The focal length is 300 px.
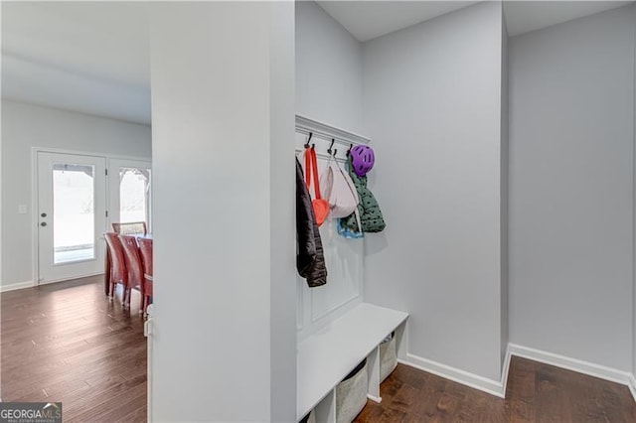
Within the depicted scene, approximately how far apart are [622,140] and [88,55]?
445 centimetres

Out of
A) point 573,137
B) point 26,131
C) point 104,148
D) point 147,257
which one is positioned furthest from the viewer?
point 104,148

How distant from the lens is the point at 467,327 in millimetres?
2107

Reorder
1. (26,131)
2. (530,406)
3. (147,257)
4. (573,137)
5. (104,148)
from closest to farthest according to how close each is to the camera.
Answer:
(530,406) → (573,137) → (147,257) → (26,131) → (104,148)

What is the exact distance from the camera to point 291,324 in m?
1.07

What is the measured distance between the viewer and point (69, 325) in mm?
3037

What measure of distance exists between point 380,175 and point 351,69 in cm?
89

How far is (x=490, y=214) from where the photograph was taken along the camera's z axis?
2.00 meters

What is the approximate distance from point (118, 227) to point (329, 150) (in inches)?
153

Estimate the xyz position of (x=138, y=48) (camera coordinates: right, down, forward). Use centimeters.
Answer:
(-161, -146, 268)

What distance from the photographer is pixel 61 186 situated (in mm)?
4680

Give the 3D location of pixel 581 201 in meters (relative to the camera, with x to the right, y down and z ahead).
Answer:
(1.96, -0.08, 2.23)

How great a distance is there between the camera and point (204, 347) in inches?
46.8

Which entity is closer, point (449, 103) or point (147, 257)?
point (449, 103)

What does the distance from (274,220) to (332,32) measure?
1.84 metres

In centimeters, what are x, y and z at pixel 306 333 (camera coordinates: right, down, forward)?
(-8, 82, 200)

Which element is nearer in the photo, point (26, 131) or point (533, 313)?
point (533, 313)

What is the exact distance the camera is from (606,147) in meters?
2.14

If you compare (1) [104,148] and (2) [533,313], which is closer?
(2) [533,313]

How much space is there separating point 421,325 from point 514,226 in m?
1.12

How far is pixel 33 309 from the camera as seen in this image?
3.47 meters

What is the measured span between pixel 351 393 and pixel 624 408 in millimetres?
1701

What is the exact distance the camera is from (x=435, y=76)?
2.19 m
